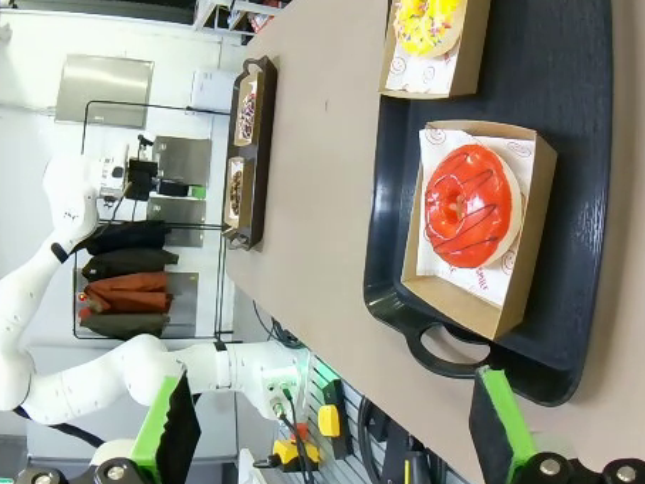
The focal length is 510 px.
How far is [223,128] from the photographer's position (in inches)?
171.20

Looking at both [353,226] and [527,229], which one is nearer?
[527,229]

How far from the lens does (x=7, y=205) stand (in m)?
3.81

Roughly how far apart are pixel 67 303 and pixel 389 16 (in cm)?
438.4

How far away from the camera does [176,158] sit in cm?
426.5

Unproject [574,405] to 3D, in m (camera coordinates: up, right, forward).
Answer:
(-0.110, 0.170, 0.307)

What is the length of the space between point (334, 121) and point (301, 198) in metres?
0.15

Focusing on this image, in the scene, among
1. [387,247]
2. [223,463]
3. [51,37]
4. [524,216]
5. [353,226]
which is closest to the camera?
[524,216]

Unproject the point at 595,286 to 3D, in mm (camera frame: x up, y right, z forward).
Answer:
(-28, 172, 292)

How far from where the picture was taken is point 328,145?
71.5 cm

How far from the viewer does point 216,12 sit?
11.367 feet

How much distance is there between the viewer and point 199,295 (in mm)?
4544

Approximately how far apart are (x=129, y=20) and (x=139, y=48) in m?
0.28

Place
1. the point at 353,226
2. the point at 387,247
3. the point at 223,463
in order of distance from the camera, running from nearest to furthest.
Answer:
the point at 387,247, the point at 353,226, the point at 223,463

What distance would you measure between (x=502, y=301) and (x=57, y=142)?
4.35m

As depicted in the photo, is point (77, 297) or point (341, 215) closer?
point (341, 215)

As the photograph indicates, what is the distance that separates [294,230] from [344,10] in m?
0.35

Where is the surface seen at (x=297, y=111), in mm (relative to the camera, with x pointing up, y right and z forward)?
(220, -42, 847)

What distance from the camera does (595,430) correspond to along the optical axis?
0.942 feet

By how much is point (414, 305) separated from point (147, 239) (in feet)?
13.40

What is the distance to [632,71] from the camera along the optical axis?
0.892 ft

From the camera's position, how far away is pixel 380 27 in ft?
1.93
